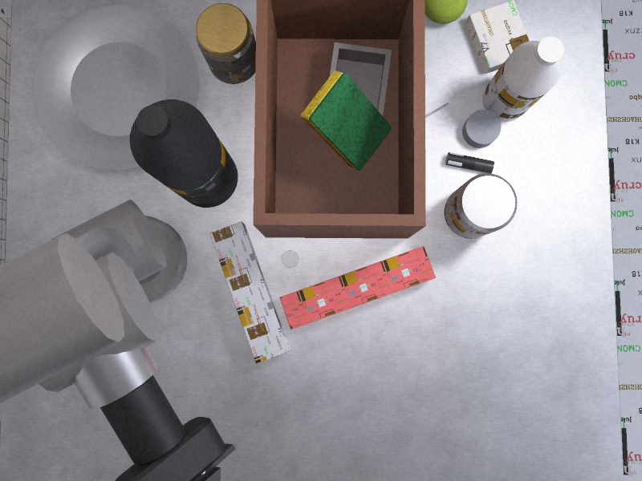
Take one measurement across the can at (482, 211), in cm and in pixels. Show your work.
True size ≈ 7.1 cm
Edge pixels: (468, 181), (493, 232)
Size in the image = √((493 − 468)² + (232 − 181)²) = 57 px
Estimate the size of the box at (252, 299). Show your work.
True size ≈ 18.6 cm
Edge pixels: (226, 227), (273, 357)
Size in the image = √((273 − 226)² + (357 − 227)²) = 138 px
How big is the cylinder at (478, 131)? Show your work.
True size ≈ 5.3 cm
Edge pixels: (467, 142), (495, 115)
Size in the image = √((495 − 467)² + (142 − 115)²) = 39 px
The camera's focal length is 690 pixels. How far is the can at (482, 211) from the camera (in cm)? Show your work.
Depth = focal length × true size / size in the image = 690 × 7.1 / 57 = 85.9 cm
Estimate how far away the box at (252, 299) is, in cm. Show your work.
Depth = focal length × true size / size in the image = 690 × 18.6 / 138 = 93.0 cm
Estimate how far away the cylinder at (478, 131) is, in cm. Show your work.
Depth = focal length × true size / size in the image = 690 × 5.3 / 39 = 93.8 cm
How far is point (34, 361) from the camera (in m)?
0.48
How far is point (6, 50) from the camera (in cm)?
112.2
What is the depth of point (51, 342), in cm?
47.2
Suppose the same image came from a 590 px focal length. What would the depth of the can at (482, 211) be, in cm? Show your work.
Depth = focal length × true size / size in the image = 590 × 7.1 / 57 = 73.5 cm
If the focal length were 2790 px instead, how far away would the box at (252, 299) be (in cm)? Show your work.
Depth = focal length × true size / size in the image = 2790 × 18.6 / 138 = 376.0 cm
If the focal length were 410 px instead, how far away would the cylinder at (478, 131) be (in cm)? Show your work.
Depth = focal length × true size / size in the image = 410 × 5.3 / 39 = 55.7 cm
